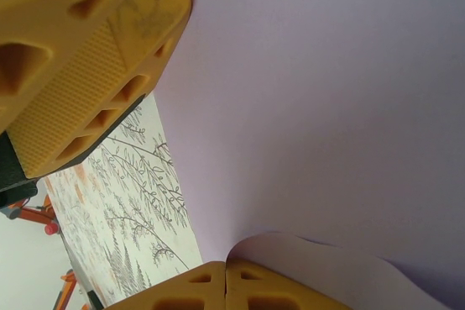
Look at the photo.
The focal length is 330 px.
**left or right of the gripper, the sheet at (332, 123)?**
Right, that's it.

